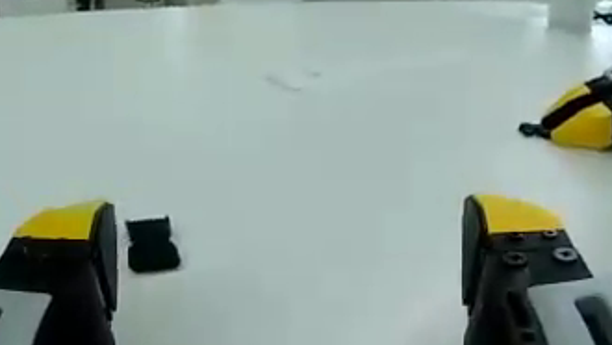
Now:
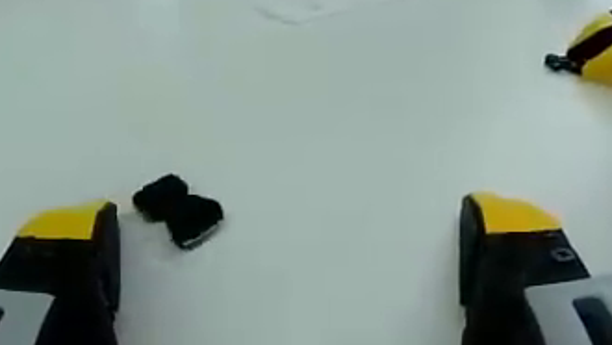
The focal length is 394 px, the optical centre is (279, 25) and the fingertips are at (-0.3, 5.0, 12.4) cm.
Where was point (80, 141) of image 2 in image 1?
[93, 175]
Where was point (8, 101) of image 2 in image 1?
[31, 133]
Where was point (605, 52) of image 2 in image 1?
[573, 118]
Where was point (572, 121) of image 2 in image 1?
[543, 180]
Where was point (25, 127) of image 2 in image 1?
[46, 157]
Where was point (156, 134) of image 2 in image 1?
[158, 177]
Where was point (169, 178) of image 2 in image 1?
[162, 221]
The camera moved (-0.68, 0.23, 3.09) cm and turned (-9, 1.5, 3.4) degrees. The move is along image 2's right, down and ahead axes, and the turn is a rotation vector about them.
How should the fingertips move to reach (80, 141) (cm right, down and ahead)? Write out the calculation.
Match in image 1: (93, 175)
Lens distortion: too large to triangulate
Estimated depth ≈ 16.2 cm
Right of the camera ≈ -9.3 cm
Down from the camera ≈ 5.4 cm
Offset = (right, down, depth) - fingertips = (-9.3, 5.4, 16.2) - (-0.3, 5.0, 12.4) = (-9.0, 0.4, 3.8) cm
If I closed now, would that point be between the fingertips? no
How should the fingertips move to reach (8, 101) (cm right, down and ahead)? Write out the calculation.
Match in image 1: (31, 133)
Lens distortion: too large to triangulate
Estimated depth ≈ 19.2 cm
Right of the camera ≈ -16.3 cm
Down from the camera ≈ 4.5 cm
Offset = (right, down, depth) - fingertips = (-16.3, 4.5, 19.2) - (-0.3, 5.0, 12.4) = (-16.0, -0.5, 6.8) cm
If I closed now, would that point be between the fingertips? no
